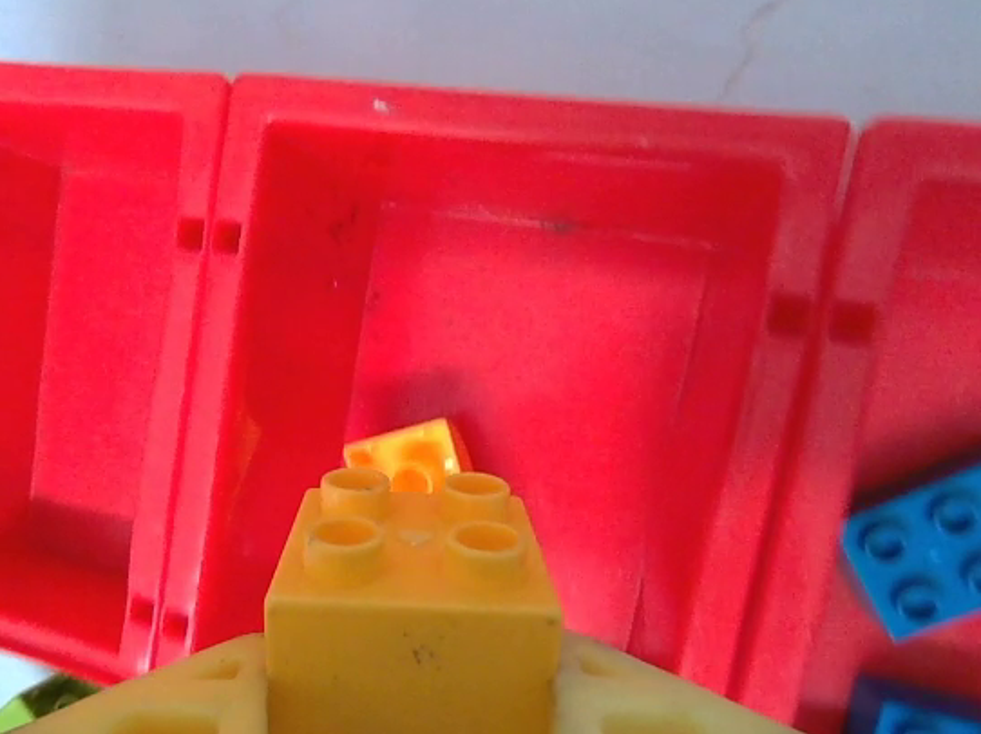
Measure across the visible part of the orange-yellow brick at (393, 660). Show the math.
Real span ≈ 3.0 cm
Endpoints: (266, 660), (556, 660)
Span in the image = 556 - 266 = 290 px
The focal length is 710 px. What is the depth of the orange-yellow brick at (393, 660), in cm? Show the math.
Distance = focal length · real span / span in the image = 710 · 3.0 / 290 = 7.3 cm
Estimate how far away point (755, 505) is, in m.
0.129
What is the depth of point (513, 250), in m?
0.211
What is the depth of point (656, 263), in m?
0.200
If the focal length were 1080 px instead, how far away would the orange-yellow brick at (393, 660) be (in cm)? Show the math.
Distance = focal length · real span / span in the image = 1080 · 3.0 / 290 = 11.2 cm
